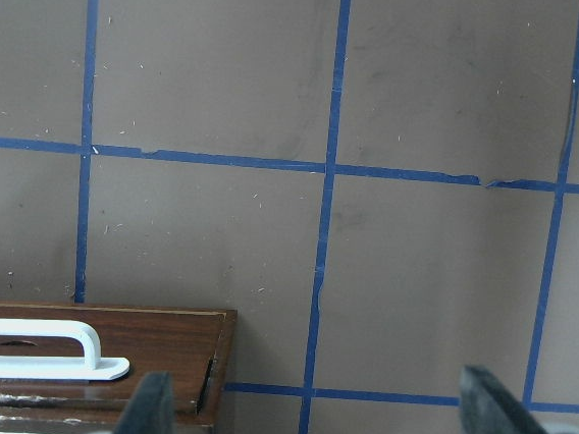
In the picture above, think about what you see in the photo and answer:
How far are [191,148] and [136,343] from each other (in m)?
0.192

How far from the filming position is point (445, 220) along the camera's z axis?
0.492 metres

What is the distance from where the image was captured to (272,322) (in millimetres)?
498

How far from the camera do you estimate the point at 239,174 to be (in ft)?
1.560

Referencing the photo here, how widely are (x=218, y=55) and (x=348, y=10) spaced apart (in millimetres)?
133

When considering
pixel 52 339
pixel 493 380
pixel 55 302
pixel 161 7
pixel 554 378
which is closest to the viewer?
pixel 493 380

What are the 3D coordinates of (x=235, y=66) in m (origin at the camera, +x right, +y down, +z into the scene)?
(-0.052, -0.148, 0.461)

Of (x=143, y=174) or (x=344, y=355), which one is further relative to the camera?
(x=344, y=355)

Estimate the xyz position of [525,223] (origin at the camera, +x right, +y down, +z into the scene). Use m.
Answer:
(0.244, 0.007, 0.496)

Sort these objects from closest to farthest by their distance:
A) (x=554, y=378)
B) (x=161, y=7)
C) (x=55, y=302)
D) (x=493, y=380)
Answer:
(x=493, y=380)
(x=161, y=7)
(x=55, y=302)
(x=554, y=378)

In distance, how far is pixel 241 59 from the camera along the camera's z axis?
46.0 cm

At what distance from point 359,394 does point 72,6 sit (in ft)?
1.607

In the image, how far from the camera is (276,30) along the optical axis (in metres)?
0.458

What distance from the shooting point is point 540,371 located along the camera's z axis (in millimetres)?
519

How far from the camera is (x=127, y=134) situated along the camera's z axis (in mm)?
465

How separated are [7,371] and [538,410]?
0.521 m

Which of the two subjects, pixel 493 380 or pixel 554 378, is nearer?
pixel 493 380

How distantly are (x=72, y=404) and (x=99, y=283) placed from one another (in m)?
0.185

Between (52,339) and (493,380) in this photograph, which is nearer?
(493,380)

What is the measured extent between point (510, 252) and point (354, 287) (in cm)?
16.6

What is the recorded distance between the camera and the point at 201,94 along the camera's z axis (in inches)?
18.22

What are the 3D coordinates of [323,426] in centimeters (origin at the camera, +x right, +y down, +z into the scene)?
(3.7, 22.7, 51.7)

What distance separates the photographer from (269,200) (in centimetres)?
48.0
